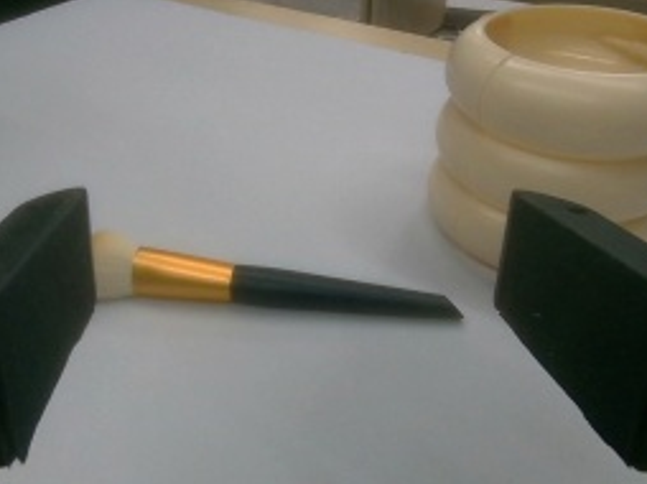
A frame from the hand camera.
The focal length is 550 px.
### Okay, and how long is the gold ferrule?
The true length of the gold ferrule, not its pixel size, is 4.5 cm.

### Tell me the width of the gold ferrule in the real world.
The estimated width of the gold ferrule is 1.8 cm.

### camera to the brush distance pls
The camera is separated from the brush by 25.0 cm.

